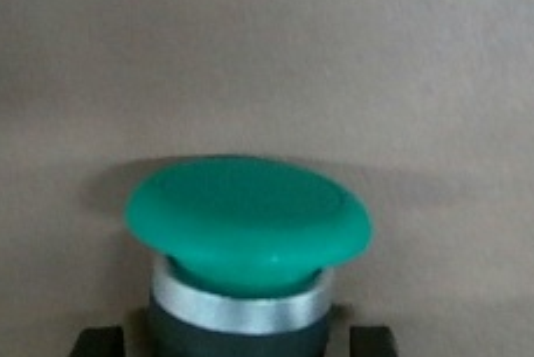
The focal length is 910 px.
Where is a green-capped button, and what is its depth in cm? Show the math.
Pixel: (250, 227)
Edge pixels: (129, 227), (369, 227)
Size in the image = 369 - 129 = 240 px
True size ≈ 3.8 cm
Distance from the camera = focal length × true size / size in the image = 910 × 3.8 / 240 = 14.4 cm
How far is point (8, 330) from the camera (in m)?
0.159
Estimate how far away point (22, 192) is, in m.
0.156
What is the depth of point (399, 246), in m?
0.161
